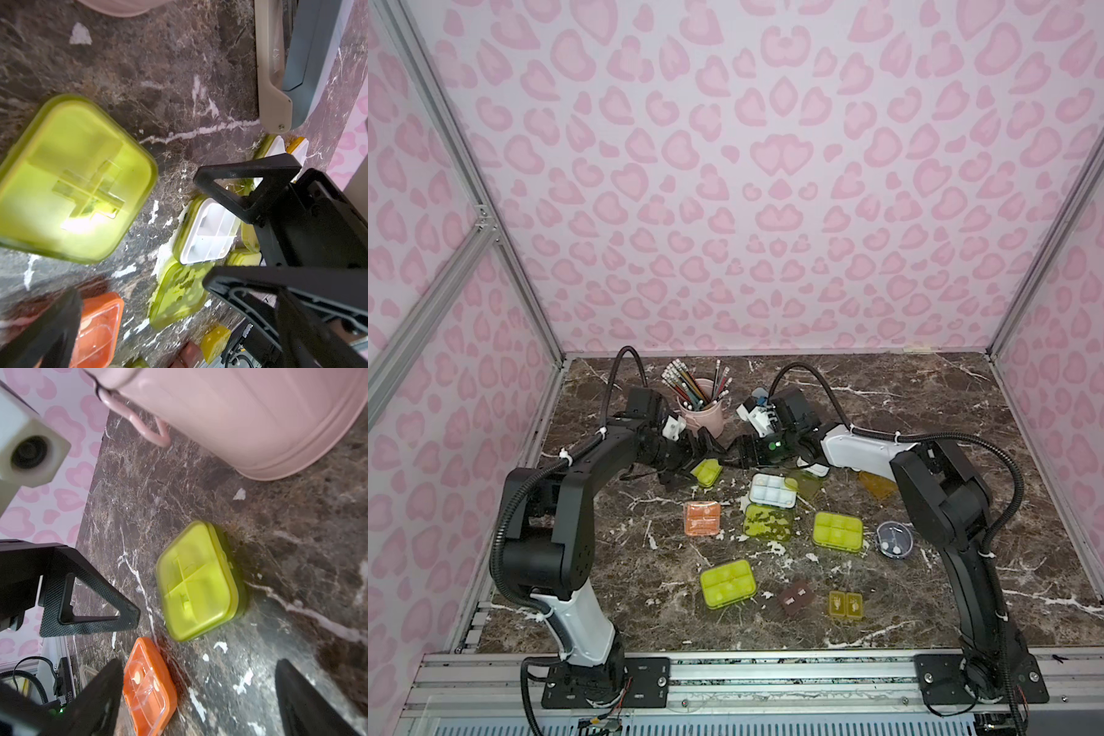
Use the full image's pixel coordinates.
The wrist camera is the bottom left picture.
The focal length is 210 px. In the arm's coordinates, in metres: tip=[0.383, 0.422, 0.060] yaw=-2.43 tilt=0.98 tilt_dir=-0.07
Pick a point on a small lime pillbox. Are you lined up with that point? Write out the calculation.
Small lime pillbox: pixel (197, 581)
Going straight down, the gripper lands at: (255, 649)
Offset right in the image ≈ -0.031 m
Offset up in the image ≈ 0.040 m
Image right, in the arm's axes = (cos(yaw), sin(yaw)) = (cos(-2.43), sin(-2.43)) = (-0.757, -0.653)
Image up, in the arm's axes = (-sin(yaw), cos(yaw)) = (0.653, -0.757)
Move = offset right × image right + offset up × image up = -0.031 × (-0.757, -0.653) + 0.040 × (0.653, -0.757) = (0.050, -0.010) m
Goal = tip + move = (0.383, 0.422) + (0.050, -0.010) = (0.433, 0.412) m
Length of the move = √(0.050² + (-0.010)²) = 0.051 m
Lined up (within 0.02 m)? 0.051 ≥ 0.02, so no
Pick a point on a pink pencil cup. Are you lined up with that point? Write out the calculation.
Pink pencil cup: pixel (254, 415)
Going straight down, the gripper lands at: (255, 649)
Offset right in the image ≈ 0.036 m
Offset up in the image ≈ 0.100 m
Image right, in the arm's axes = (cos(yaw), sin(yaw)) = (cos(-2.43), sin(-2.43)) = (-0.757, -0.653)
Image up, in the arm's axes = (-sin(yaw), cos(yaw)) = (0.653, -0.757)
Move = offset right × image right + offset up × image up = 0.036 × (-0.757, -0.653) + 0.100 × (0.653, -0.757) = (0.038, -0.099) m
Goal = tip + move = (0.383, 0.422) + (0.038, -0.099) = (0.421, 0.323) m
Length of the move = √(0.038² + (-0.099)²) = 0.106 m
Lined up (within 0.02 m)? 0.106 ≥ 0.02, so no
